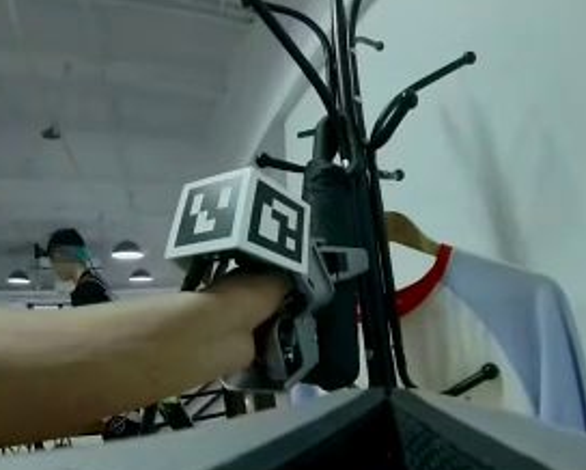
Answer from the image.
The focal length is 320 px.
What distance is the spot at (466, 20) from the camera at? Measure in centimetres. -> Roughly 59.3 cm.
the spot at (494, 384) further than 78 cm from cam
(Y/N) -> N.
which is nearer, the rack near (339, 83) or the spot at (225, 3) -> The rack near (339, 83).
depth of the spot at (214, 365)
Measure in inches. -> Roughly 9.2 in.
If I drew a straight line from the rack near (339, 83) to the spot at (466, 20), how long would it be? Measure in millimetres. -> Roughly 440 mm.
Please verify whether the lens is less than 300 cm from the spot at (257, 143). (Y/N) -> Y.
